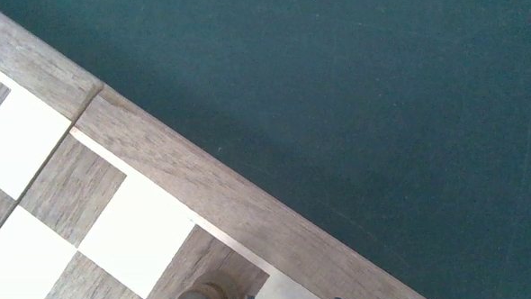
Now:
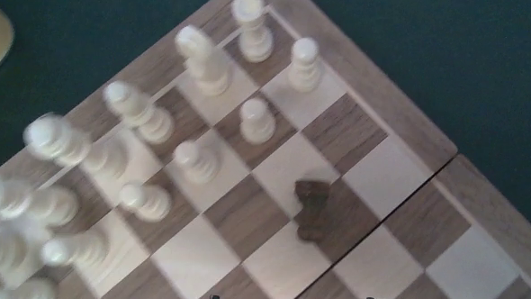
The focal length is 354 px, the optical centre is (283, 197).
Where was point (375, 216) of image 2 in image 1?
[8, 197]
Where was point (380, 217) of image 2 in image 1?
[14, 196]
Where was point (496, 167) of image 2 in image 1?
[203, 92]
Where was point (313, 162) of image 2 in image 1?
out of view
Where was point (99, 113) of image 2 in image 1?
out of view
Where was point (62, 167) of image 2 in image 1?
out of view
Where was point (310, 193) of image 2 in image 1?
out of view
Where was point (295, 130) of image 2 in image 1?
out of view
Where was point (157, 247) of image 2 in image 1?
out of view
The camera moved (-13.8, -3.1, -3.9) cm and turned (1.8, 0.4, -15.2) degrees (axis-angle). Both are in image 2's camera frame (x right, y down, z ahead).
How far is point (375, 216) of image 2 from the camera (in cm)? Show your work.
Match in image 1: (8, 197)
Lens distortion: small
With the camera's turn undone = (8, 197) rotated by (-1.8, -0.4, 15.2) degrees = (13, 135)
Parallax in x = 13 - 375 = -362 px
Pixels from centre = 13 - 283 = -270 px
Depth = (focal length * move right - pixels from centre * move ahead) / parallax = (354 * (-13.8) - (-270) * (-3.9)) / (-362) = (-4885.2 - 1053) / (-362) = -5938.2 / (-362) = 16.4 cm
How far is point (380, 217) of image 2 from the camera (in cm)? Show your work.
Match in image 1: (14, 196)
Lens distortion: small
With the camera's turn undone = (14, 196) rotated by (-1.8, -0.4, 15.2) degrees = (19, 136)
Parallax in x = 19 - 380 = -361 px
Pixels from centre = 19 - 283 = -264 px
Depth = (focal length * move right - pixels from centre * move ahead) / parallax = (354 * (-13.8) - (-264) * (-3.9)) / (-361) = (-4885.2 - 1029.6) / (-361) = -5914.8 / (-361) = 16.4 cm
